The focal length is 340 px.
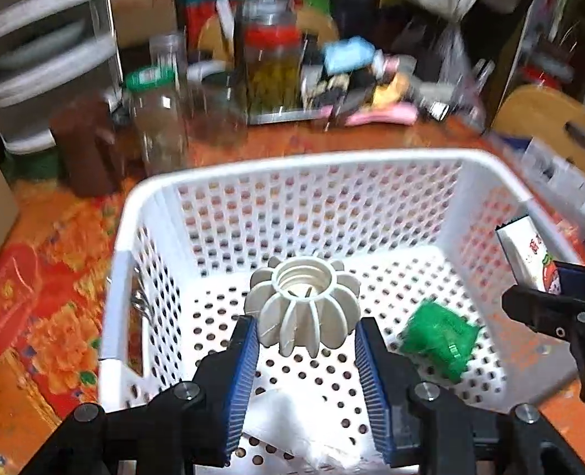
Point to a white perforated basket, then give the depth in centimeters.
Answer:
(293, 176), 25.1 centimeters

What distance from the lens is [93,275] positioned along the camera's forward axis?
12.98 inches

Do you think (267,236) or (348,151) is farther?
(348,151)

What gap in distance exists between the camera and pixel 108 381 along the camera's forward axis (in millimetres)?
142

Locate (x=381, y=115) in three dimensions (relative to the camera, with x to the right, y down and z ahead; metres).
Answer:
(0.142, -0.198, 0.518)

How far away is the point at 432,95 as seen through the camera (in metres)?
0.586

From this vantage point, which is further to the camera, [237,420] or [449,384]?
[449,384]

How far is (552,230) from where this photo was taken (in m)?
0.211

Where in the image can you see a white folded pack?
[299, 426]

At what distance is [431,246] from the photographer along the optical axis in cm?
33.6

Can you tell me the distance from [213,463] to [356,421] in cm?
20.6

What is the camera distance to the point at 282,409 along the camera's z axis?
24.0 centimetres

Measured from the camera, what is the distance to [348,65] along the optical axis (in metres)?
0.531

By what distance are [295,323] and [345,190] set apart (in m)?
0.173

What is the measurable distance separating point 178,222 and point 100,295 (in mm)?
148

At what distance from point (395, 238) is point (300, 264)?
216 mm

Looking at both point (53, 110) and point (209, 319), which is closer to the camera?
point (209, 319)

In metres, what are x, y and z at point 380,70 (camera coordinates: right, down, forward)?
(0.163, -0.317, 0.577)

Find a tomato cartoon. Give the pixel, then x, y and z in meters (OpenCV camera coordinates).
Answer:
(550, 273), at (0.137, 0.019, 0.144)

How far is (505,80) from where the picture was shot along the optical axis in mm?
1708
